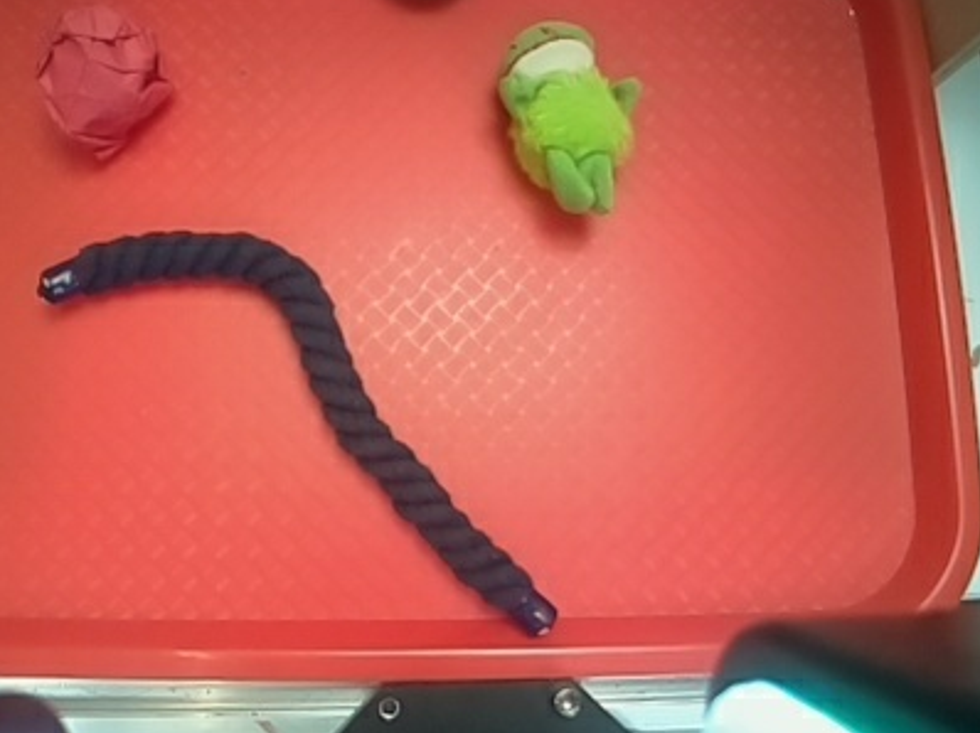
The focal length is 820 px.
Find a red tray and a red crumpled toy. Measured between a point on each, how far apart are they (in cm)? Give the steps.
Red tray: pixel (769, 429), depth ≈ 30.1 cm
Red crumpled toy: pixel (99, 82), depth ≈ 27.7 cm
Difference in the image plane ≈ 27.1 cm
Depth difference = 30.1 - 27.7 = 2.4 cm
Total distance = √(difference in the image plane² + depth difference²) = √(27.1² + 2.4²) = 27.2 cm
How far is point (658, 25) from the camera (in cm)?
31.8
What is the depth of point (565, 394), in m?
0.301
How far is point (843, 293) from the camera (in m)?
0.308
